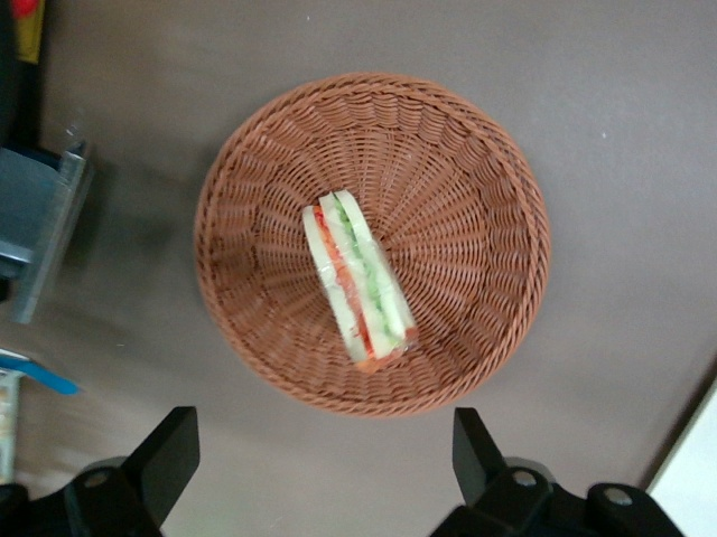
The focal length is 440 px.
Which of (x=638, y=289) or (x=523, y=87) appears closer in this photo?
(x=523, y=87)

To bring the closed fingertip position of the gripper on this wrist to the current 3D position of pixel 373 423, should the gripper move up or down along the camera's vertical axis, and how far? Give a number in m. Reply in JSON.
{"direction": "down", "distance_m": 0.108}

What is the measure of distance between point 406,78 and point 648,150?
21.7 cm

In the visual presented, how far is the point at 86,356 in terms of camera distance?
0.477 m

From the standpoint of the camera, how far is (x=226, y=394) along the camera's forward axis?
18.66 inches

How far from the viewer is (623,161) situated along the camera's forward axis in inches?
14.44

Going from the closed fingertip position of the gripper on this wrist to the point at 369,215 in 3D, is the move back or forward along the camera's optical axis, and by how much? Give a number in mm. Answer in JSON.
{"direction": "forward", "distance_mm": 217}

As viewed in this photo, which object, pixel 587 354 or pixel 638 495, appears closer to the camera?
pixel 638 495

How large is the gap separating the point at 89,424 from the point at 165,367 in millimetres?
132

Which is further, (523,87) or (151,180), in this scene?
(151,180)

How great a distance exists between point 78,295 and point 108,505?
17.15 inches

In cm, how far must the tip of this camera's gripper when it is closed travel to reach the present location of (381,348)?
14.0

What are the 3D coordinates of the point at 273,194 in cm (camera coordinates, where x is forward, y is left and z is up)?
(38.9, 7.8, 7.2)

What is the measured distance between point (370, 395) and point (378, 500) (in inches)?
6.87

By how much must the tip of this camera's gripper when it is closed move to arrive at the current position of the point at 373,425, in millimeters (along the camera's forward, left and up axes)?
(304, -25, -111)

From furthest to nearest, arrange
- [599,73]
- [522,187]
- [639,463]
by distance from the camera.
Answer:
1. [639,463]
2. [599,73]
3. [522,187]

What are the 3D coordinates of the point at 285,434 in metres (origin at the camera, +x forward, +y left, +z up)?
(0.483, 0.085, -0.179)

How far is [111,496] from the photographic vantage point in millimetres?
98

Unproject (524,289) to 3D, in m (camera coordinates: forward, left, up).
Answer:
(0.350, -0.132, -0.012)

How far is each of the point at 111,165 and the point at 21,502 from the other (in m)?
0.382

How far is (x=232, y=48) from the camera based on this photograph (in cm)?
37.1

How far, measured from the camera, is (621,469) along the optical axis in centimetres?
45.4

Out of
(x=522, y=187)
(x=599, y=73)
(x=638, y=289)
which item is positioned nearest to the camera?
(x=522, y=187)

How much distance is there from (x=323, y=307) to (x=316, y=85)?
19.6 centimetres

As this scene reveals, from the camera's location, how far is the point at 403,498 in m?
0.492

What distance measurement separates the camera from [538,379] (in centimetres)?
43.3

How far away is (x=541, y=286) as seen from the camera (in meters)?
0.345
